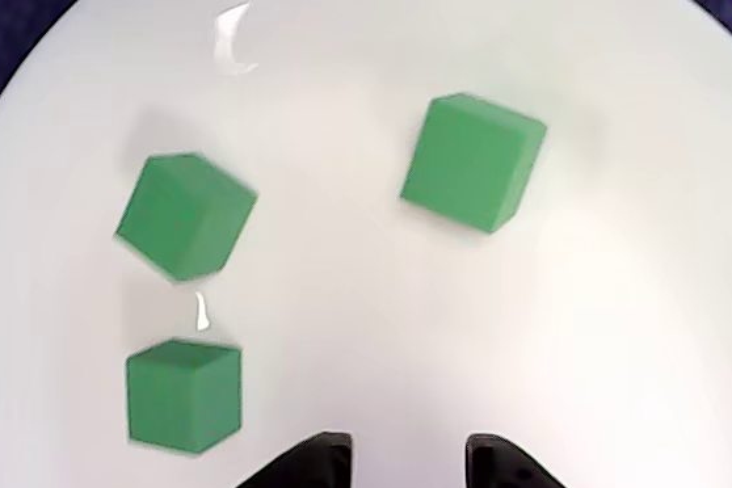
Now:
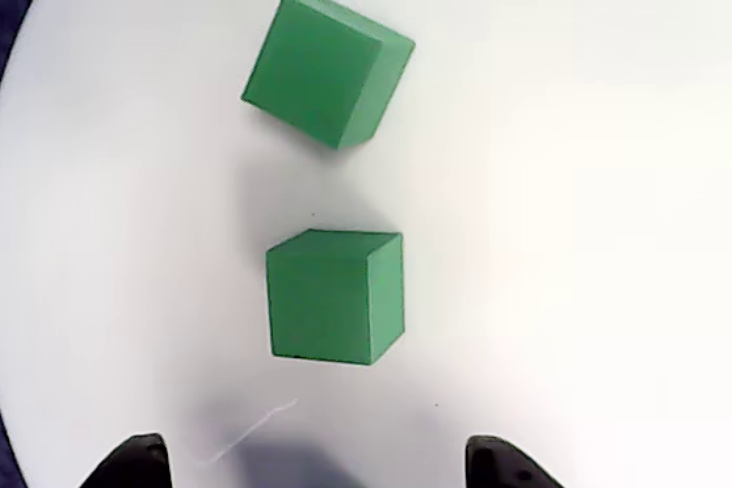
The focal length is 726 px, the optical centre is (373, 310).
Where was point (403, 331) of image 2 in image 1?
[239, 427]
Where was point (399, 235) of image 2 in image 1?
[237, 351]
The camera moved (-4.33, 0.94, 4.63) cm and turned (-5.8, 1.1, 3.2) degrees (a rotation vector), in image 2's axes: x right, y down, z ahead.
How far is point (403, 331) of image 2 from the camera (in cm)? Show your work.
Match in image 1: (239, 427)
Lens distortion: small
Corrected for the turn = (239, 427) rotated by (5.8, -1.1, -3.2) degrees = (231, 360)
Shift in x = 231 − 403 = -172 px
Pixels from centre = 231 − 373 = -142 px
Depth = (focal length × move right − pixels from centre × move ahead) ÷ shift = (726 × (-4.33) − (-142) × 4.63) ÷ (-172) = (-3143.58 − (-657.46)) ÷ (-172) = -2486.12 ÷ (-172) = 14.5 cm
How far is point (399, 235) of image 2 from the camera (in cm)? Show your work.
Match in image 1: (237, 351)
Lens distortion: small
Corrected for the turn = (237, 351) rotated by (5.8, -1.1, -3.2) degrees = (223, 285)
Shift in x = 223 − 399 = -176 px
Pixels from centre = 223 − 373 = -150 px
Depth = (focal length × move right − pixels from centre × move ahead) ÷ shift = (726 × (-4.33) − (-150) × 4.63) ÷ (-176) = (-3143.58 − (-694.5)) ÷ (-176) = -2449.08 ÷ (-176) = 13.9 cm
